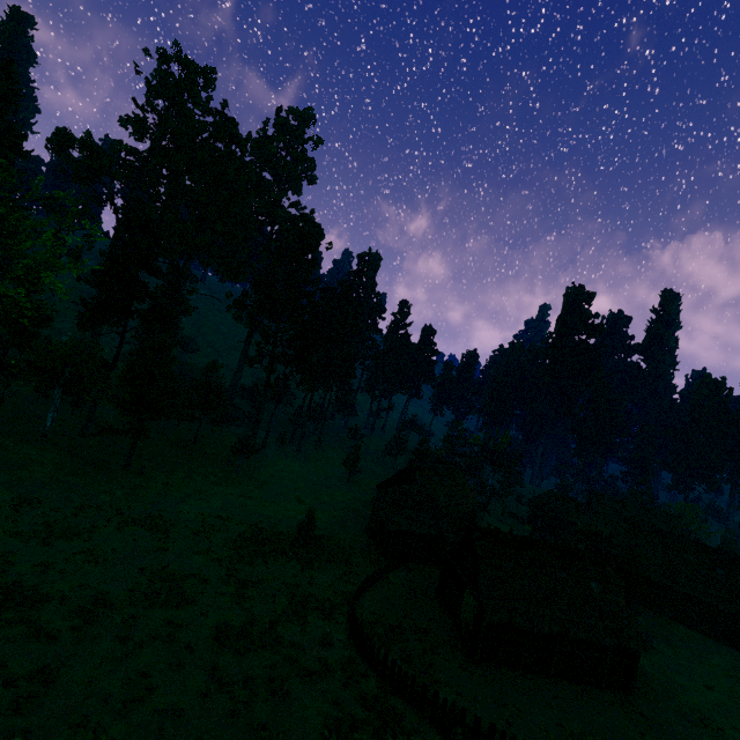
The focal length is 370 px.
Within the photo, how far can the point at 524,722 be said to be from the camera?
2119 centimetres

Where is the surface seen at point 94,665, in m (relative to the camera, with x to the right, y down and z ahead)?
(-12.15, 13.01, 16.30)

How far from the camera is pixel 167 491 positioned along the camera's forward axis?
36812 mm

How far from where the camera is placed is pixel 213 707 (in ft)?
51.7

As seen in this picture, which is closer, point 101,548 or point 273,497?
point 101,548

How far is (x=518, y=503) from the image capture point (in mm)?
78438

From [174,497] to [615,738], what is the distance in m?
37.8

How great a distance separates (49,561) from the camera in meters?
22.5

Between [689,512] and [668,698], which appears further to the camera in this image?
[689,512]

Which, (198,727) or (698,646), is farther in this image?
(698,646)

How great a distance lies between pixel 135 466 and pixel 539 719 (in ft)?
131

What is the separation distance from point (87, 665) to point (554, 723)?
25.0 metres

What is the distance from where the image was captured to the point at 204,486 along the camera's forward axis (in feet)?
134

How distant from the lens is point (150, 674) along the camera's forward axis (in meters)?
16.5

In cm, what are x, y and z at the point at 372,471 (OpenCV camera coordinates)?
(53, 1858, 6794)

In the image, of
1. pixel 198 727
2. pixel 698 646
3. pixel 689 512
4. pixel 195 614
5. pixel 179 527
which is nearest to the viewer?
pixel 198 727

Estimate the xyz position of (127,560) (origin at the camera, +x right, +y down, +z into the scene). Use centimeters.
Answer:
(-1636, 1284, 2498)

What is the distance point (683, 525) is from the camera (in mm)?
59125

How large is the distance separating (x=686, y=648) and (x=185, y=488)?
50.5 m

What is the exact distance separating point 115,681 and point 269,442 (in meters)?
49.5

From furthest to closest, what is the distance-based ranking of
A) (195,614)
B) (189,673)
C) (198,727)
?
(195,614) > (189,673) > (198,727)

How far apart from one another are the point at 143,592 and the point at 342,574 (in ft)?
46.2

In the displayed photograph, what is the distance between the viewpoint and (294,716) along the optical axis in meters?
15.3
